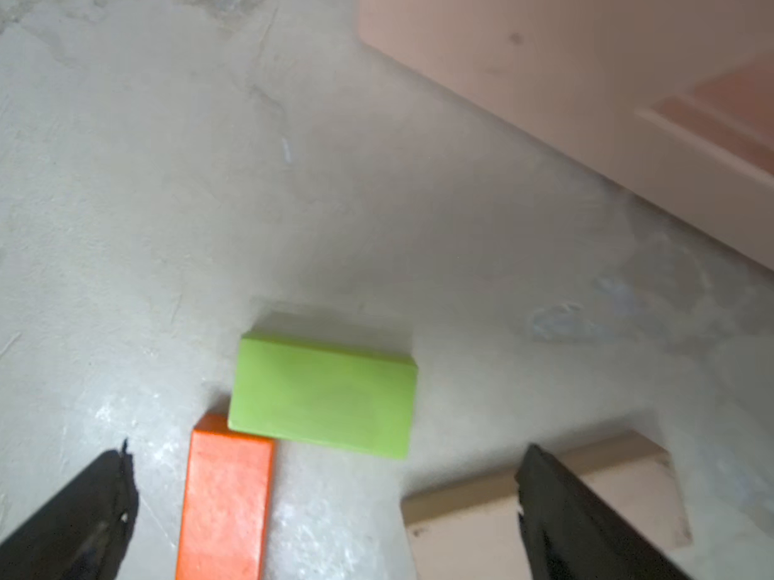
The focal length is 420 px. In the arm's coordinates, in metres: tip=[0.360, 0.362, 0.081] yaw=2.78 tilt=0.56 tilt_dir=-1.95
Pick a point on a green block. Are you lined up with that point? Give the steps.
Green block: at (321, 394)
Where the gripper would land: (326, 421)
Offset right in the image ≈ -0.002 m
Offset up in the image ≈ 0.008 m
Image right, in the arm's axes = (cos(yaw), sin(yaw)) = (cos(2.78), sin(2.78)) = (-0.935, 0.354)
Image up, in the arm's axes = (-sin(yaw), cos(yaw)) = (-0.354, -0.935)
Move = offset right × image right + offset up × image up = -0.002 × (-0.935, 0.354) + 0.008 × (-0.354, -0.935) = (-0.001, -0.008) m
Target = tip + move = (0.360, 0.362) + (-0.001, -0.008) = (0.359, 0.354) m
Distance to move = √((-0.001)² + (-0.008)²) = 0.008 m
Lined up (within 0.02 m)? 0.008 < 0.02, so yes
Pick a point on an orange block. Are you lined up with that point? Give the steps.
Orange block: at (221, 549)
Where the gripper would land: (326, 421)
Offset right in the image ≈ -0.036 m
Offset up in the image ≈ -0.044 m
Image right, in the arm's axes = (cos(yaw), sin(yaw)) = (cos(2.78), sin(2.78)) = (-0.935, 0.354)
Image up, in the arm's axes = (-sin(yaw), cos(yaw)) = (-0.354, -0.935)
Move = offset right × image right + offset up × image up = -0.036 × (-0.935, 0.354) + (-0.044) × (-0.354, -0.935) = (0.049, 0.028) m
Target = tip + move = (0.360, 0.362) + (0.049, 0.028) = (0.409, 0.390) m
Distance to move = √(0.049² + 0.028²) = 0.056 m
Lined up (within 0.02 m)? 0.056 ≥ 0.02, so no
